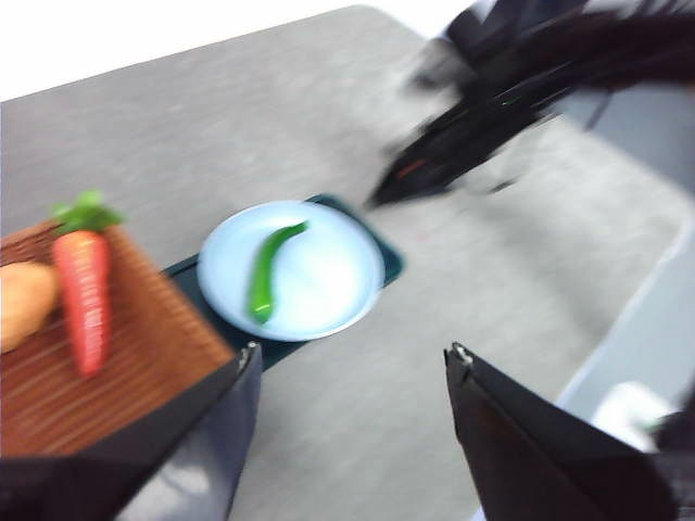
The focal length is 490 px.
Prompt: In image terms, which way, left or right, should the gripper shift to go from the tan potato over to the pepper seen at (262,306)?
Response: right

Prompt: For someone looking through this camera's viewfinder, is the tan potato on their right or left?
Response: left

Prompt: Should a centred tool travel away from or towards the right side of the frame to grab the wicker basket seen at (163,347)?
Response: away from

